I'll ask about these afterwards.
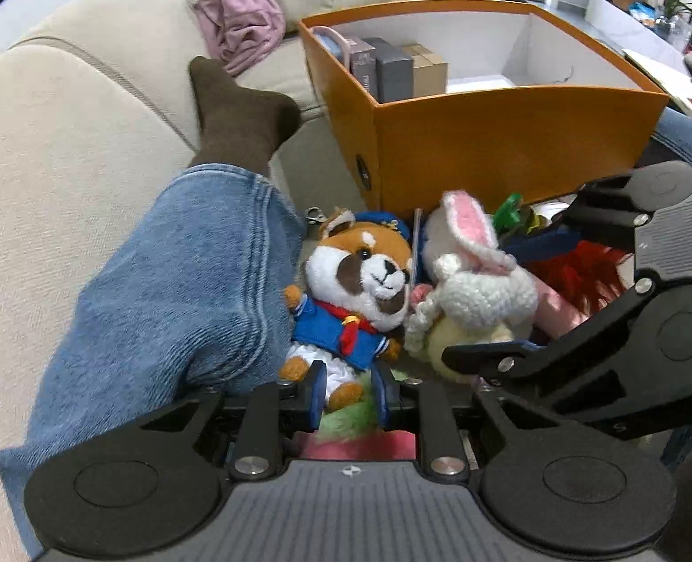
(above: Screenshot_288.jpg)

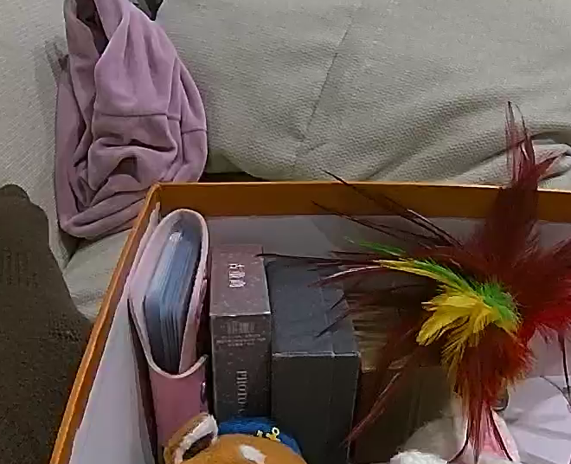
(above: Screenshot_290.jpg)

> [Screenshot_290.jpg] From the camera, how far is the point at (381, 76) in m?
Roughly 0.616 m
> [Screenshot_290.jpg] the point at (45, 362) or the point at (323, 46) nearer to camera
The point at (45, 362)
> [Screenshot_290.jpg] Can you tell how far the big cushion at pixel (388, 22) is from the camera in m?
Roughly 0.636 m
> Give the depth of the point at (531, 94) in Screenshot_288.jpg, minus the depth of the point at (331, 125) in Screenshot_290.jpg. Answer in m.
-0.476 m
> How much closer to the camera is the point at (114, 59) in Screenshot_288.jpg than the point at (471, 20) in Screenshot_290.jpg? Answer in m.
0.417 m
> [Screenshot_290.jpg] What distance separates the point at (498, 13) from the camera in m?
Roughly 0.635 m
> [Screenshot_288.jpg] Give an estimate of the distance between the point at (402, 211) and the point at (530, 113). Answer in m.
Roughly 0.109 m
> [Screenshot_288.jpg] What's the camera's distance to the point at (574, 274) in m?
Roughly 0.176 m
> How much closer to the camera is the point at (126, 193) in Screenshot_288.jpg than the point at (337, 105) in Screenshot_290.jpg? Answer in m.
0.395 m
